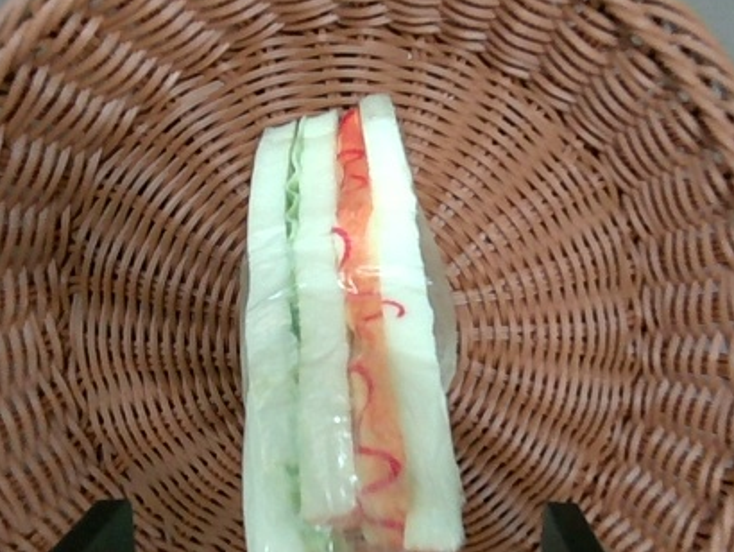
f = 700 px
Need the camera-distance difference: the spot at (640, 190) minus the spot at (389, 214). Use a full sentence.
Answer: Subtracting the depth of the spot at (389, 214) from that of the spot at (640, 190) gives 4.6 centimeters.
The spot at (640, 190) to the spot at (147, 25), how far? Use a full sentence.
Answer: The distance separating the spot at (640, 190) and the spot at (147, 25) is roughly 17.5 centimeters.
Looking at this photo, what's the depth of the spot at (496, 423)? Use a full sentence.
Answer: In this image, the depth of the spot at (496, 423) is roughly 26.2 centimeters.
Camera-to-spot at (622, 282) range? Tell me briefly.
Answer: The spot at (622, 282) sits 25.5 centimeters from the camera.
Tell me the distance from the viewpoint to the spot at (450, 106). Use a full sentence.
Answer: In camera coordinates, the spot at (450, 106) has a depth of 25.0 centimeters.
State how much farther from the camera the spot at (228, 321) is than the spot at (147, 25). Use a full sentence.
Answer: The depth offset of the spot at (228, 321) relative to the spot at (147, 25) is 3.6 centimeters.
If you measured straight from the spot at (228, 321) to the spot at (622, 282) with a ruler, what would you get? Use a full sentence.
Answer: As the crow flies, the spot at (228, 321) to the spot at (622, 282) is 14.8 centimeters.
